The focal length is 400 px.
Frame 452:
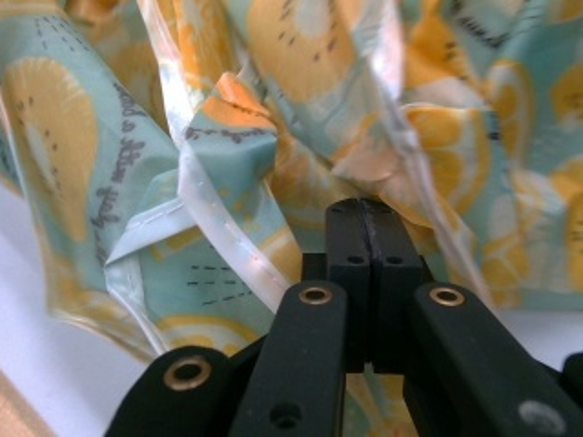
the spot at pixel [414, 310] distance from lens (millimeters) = 69
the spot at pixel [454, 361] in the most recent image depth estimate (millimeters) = 54
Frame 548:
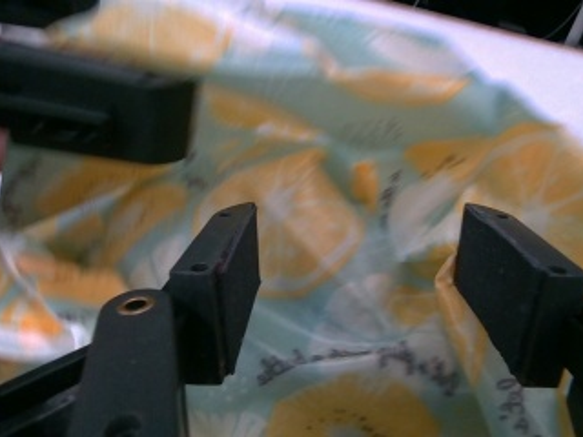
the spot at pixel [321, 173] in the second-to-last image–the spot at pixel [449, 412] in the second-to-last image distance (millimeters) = 73
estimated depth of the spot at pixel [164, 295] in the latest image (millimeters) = 67
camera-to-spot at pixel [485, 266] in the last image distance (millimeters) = 83
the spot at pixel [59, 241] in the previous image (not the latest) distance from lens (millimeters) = 144
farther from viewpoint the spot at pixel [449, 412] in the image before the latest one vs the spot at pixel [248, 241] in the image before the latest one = spot at pixel [248, 241] in the image before the latest one
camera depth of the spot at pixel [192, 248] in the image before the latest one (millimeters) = 108
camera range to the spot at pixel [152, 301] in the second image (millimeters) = 66
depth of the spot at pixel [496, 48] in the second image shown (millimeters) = 344
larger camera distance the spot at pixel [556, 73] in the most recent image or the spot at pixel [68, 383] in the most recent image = spot at pixel [556, 73] in the most recent image
